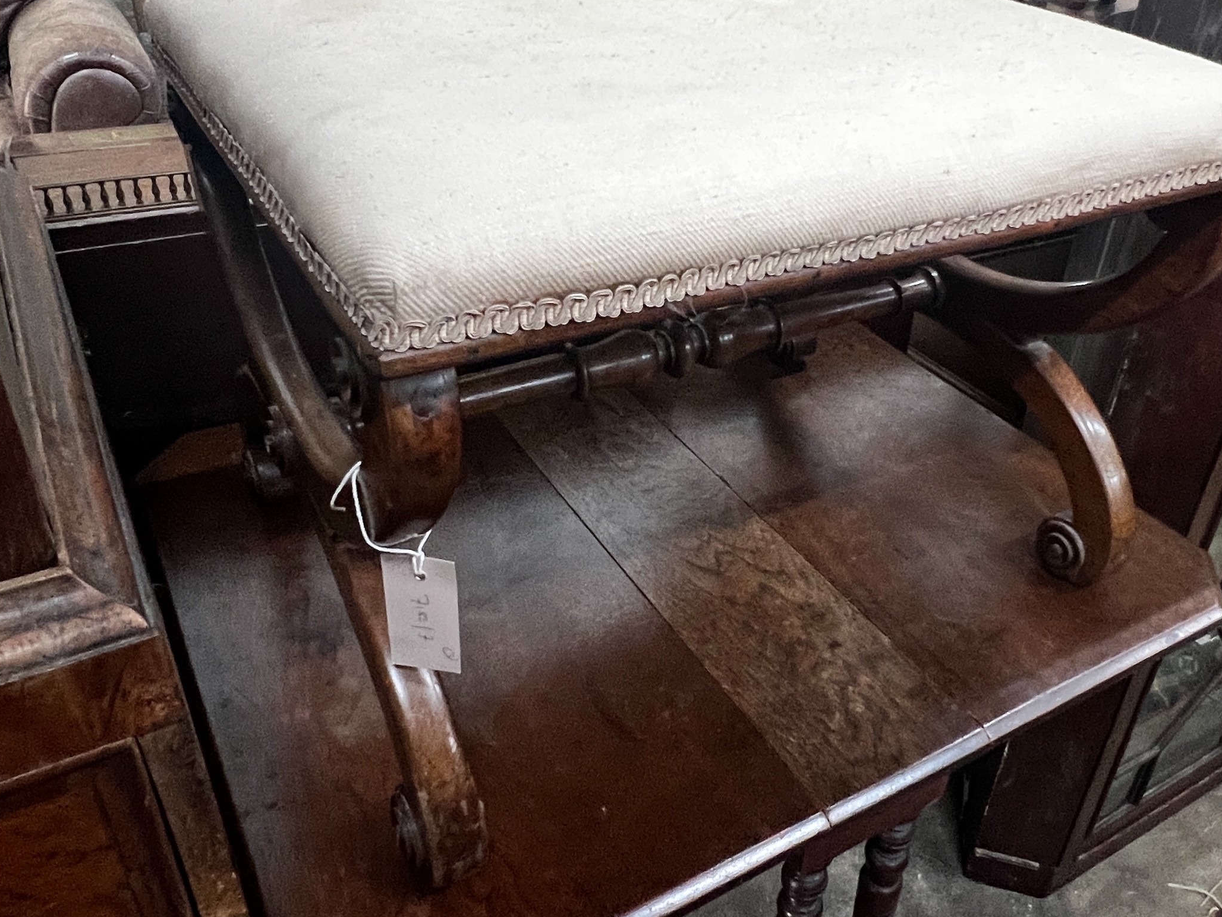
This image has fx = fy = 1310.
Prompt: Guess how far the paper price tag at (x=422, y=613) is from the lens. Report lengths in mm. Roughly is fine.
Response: 565

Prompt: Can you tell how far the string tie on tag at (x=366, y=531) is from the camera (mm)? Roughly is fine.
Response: 551

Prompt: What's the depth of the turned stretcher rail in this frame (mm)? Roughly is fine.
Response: 690

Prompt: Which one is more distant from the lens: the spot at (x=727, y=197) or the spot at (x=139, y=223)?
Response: spot at (x=139, y=223)

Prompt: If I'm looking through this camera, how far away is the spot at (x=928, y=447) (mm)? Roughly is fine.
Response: 896

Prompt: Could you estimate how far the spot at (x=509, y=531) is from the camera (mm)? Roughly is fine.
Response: 796

